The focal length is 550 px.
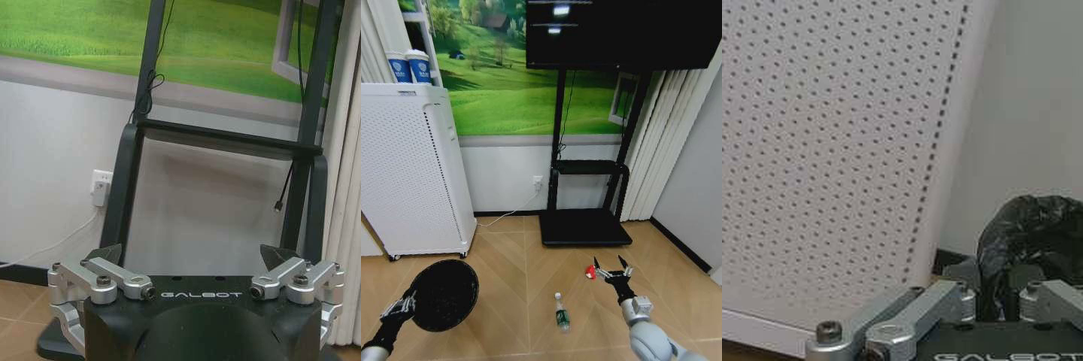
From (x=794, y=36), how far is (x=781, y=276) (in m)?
0.31

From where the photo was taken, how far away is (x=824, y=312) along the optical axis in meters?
0.73

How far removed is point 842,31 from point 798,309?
36.4cm

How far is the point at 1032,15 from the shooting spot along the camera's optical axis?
1.05 metres

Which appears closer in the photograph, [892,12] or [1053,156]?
[892,12]

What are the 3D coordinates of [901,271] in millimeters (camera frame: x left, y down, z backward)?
(0, 116, -705)

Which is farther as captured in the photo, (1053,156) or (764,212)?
(1053,156)

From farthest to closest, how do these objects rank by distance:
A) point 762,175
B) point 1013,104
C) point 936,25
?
1. point 1013,104
2. point 762,175
3. point 936,25

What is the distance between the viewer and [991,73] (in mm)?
1085

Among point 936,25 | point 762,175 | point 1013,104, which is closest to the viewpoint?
point 936,25

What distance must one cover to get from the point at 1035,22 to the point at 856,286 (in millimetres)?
648

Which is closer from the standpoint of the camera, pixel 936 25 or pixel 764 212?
pixel 936 25

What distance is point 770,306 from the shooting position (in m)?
0.75

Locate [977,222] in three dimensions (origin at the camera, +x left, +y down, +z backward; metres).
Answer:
(-0.163, 0.090, -1.170)

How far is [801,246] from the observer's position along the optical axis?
2.359ft

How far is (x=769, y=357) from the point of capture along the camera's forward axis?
0.84m

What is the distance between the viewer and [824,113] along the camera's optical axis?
0.67 metres

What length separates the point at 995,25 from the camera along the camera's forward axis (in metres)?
1.05

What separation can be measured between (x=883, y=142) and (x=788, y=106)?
12.4 cm

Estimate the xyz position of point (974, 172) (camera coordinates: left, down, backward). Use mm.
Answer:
(-155, -16, -1151)

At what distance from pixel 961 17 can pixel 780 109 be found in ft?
0.81

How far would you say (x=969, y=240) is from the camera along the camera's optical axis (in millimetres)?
1184

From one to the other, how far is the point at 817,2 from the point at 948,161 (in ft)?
0.81
